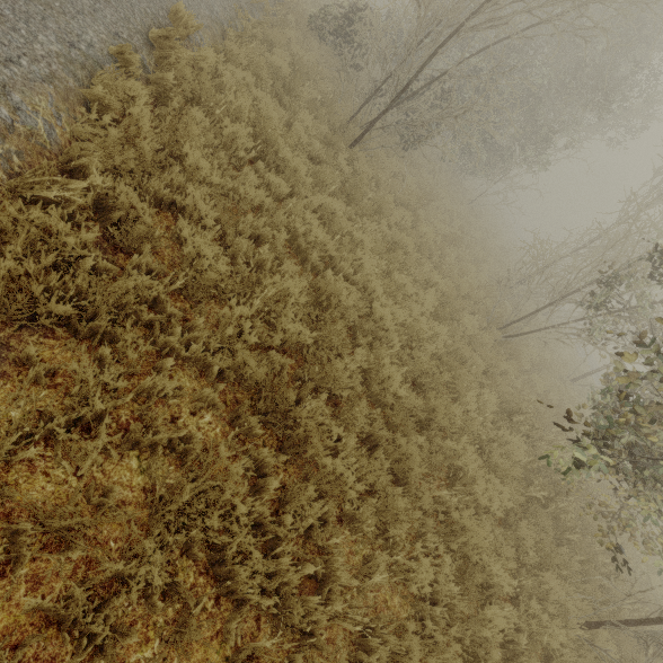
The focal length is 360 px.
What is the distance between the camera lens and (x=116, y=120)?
167 inches

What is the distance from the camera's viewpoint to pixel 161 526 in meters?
2.47

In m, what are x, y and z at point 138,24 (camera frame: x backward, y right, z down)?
(-5.18, -2.77, -4.40)

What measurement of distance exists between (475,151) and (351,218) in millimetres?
16931

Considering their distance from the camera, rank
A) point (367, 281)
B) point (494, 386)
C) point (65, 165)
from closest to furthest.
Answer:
point (65, 165) → point (367, 281) → point (494, 386)

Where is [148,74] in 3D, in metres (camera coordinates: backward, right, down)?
(-5.04, -2.56, -3.57)

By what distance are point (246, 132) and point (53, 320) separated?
4.29 metres

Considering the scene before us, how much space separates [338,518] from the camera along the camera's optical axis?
406 centimetres

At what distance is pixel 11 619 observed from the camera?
80.3 inches

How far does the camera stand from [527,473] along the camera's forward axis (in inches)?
307

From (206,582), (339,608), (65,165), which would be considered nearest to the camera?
(206,582)

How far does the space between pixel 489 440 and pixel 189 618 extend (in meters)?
6.73

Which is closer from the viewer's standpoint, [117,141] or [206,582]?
[206,582]

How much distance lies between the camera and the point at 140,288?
131 inches

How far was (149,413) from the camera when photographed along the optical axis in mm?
3103

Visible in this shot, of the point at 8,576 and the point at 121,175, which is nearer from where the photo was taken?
the point at 8,576

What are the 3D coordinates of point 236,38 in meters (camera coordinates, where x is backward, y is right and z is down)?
(-8.08, -2.13, -6.52)

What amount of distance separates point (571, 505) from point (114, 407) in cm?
857

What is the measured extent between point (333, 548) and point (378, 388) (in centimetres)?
229

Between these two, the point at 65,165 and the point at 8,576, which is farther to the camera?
the point at 65,165

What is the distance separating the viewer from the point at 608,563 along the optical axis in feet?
25.5

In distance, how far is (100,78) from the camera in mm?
4060

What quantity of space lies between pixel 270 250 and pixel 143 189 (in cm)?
162
